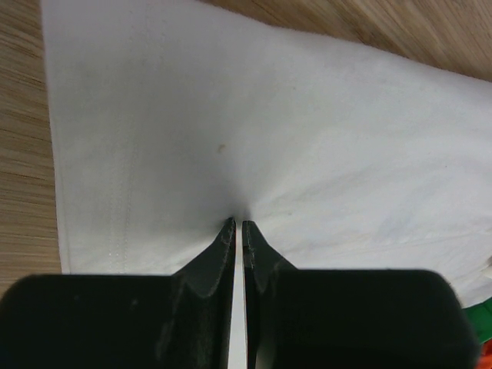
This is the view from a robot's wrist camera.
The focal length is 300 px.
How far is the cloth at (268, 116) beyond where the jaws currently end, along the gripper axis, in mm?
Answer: Still 11 mm.
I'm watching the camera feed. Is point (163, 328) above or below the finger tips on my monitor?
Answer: Point (163, 328) appears below the finger tips in the image.
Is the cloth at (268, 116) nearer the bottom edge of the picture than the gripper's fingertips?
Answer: No.
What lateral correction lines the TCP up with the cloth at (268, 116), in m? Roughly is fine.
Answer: Just about 0.01 m to the right.
